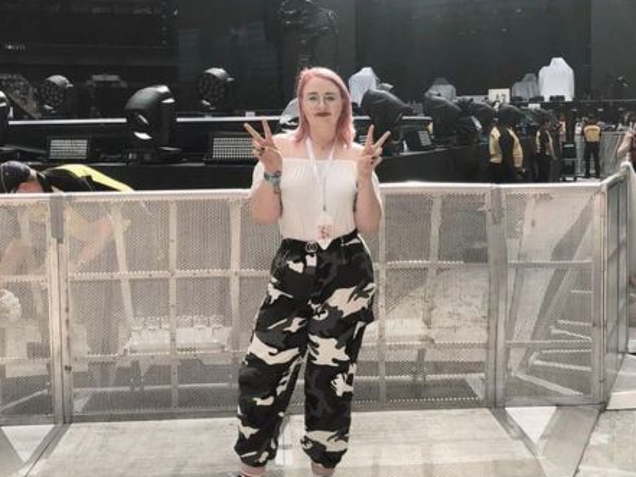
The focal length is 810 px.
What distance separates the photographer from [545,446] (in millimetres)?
3613

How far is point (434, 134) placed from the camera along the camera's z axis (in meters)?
13.8

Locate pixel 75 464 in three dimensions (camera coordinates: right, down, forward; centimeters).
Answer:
(-103, 97, 352)

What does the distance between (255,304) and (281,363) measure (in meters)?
1.08

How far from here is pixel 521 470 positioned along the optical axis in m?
3.41

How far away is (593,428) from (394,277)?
1.19 meters

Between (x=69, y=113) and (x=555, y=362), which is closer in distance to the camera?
(x=555, y=362)

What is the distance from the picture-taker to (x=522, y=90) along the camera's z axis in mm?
25428

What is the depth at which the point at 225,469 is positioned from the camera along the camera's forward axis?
11.4 feet

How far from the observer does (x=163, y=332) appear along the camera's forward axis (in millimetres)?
3923

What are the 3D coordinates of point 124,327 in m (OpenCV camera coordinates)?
(-0.92, 0.43, 3.91)

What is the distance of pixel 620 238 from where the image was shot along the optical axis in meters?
4.51

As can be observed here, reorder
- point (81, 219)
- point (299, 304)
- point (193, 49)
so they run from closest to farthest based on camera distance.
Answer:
point (299, 304) → point (81, 219) → point (193, 49)

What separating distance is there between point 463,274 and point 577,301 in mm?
598

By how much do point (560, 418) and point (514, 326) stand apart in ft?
1.61

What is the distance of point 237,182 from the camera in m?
9.19

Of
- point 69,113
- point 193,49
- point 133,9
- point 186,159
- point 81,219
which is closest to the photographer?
point 81,219

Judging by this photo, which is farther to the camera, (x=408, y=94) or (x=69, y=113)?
(x=408, y=94)

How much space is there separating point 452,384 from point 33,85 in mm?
30380

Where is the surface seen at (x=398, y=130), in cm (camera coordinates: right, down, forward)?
(109, -146, 1094)

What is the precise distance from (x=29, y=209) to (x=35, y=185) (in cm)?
53

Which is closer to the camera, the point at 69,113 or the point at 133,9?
the point at 69,113

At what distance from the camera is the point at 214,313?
12.9 feet
